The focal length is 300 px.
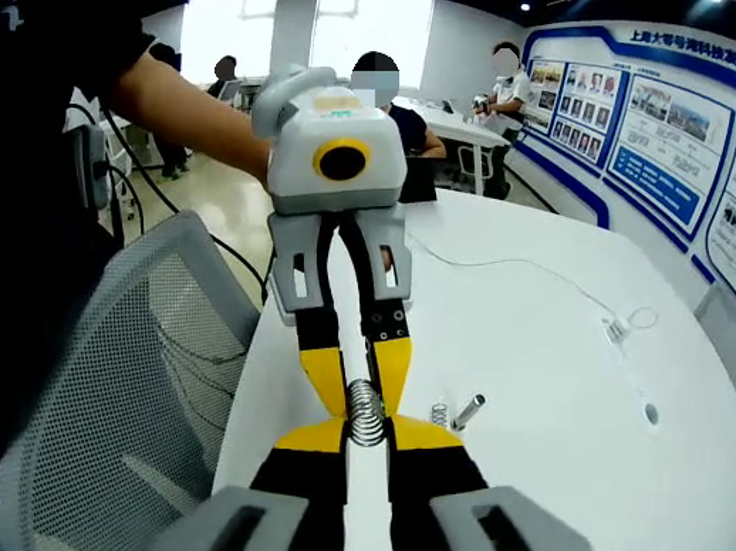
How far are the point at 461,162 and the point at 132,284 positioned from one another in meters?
2.431

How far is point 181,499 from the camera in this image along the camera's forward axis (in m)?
0.199

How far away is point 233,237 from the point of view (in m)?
1.867

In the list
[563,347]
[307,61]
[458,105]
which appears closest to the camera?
[563,347]

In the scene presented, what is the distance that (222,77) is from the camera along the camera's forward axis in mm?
2623

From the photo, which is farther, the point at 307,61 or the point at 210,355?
the point at 307,61

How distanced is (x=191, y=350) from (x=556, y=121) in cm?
399.0

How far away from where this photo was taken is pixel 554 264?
567 mm

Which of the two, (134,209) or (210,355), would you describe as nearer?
(210,355)

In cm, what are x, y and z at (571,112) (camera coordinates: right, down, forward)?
(229.0, -184.1, 242.5)

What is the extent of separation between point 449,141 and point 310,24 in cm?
318.7

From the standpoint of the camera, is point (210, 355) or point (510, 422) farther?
point (210, 355)

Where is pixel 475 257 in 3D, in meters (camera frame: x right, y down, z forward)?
(0.201, -0.033, 0.537)

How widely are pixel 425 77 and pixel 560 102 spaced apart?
2.010 metres

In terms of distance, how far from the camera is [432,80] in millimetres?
3698

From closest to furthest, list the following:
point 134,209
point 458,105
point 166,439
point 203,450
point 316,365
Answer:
point 316,365, point 166,439, point 203,450, point 134,209, point 458,105

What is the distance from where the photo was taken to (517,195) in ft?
10.695

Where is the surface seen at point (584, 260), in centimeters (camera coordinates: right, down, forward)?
(54.2, -3.8, 60.9)

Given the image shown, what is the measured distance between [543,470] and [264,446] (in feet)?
0.953

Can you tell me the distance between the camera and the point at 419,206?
682mm

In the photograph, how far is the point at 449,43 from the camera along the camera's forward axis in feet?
10.838

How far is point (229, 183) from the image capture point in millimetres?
2543

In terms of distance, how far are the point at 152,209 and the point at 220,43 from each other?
10.855 feet
